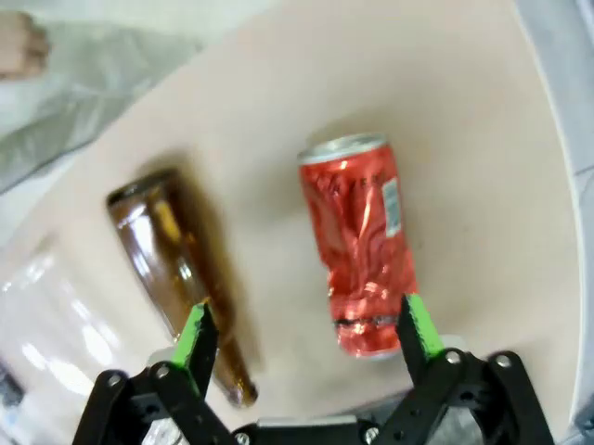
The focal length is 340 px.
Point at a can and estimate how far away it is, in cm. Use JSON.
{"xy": [349, 171], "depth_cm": 16.4}
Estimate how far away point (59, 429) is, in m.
0.418
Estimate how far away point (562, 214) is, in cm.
20.1
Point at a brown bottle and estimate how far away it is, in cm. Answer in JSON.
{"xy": [153, 217], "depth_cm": 18.2}
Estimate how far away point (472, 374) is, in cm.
8.9
